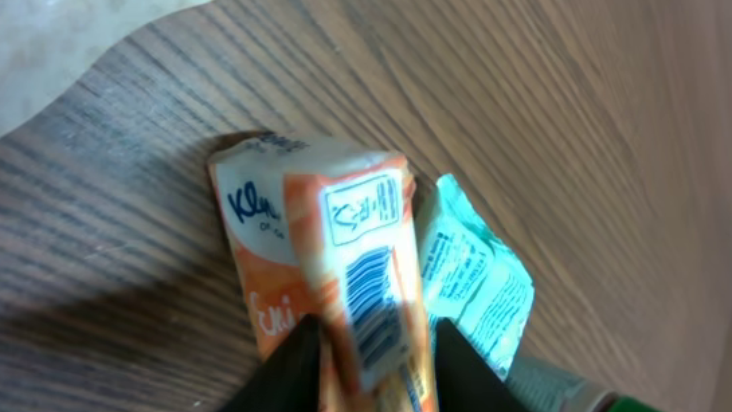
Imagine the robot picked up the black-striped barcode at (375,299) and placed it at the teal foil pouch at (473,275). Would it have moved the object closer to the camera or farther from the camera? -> farther
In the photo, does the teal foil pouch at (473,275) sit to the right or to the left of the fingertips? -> right
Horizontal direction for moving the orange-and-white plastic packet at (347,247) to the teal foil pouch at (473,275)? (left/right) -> right
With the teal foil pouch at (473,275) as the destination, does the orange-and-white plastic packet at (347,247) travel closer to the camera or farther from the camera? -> farther
